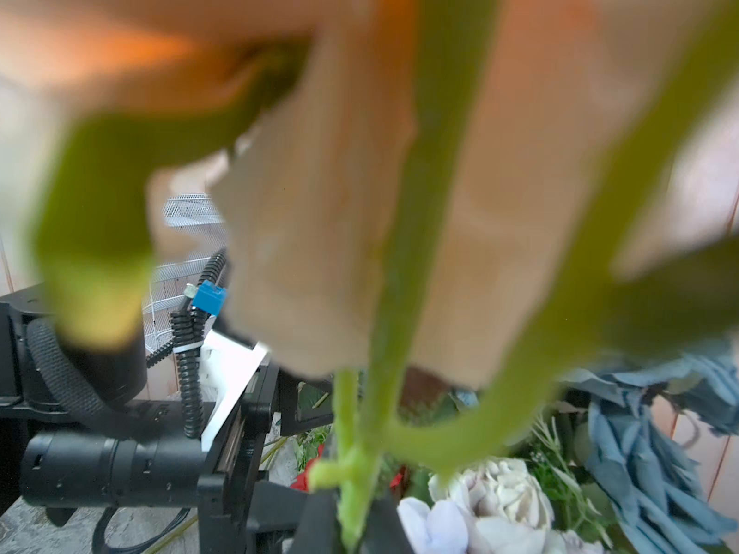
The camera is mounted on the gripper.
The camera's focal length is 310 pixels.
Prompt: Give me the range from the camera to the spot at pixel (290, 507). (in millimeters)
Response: 148

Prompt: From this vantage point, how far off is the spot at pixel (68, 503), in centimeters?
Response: 16

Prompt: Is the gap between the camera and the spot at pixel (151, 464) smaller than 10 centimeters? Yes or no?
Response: No

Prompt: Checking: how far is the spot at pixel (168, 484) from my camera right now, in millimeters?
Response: 167

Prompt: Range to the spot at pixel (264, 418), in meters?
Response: 0.19

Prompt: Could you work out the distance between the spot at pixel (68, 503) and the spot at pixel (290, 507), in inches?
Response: 5

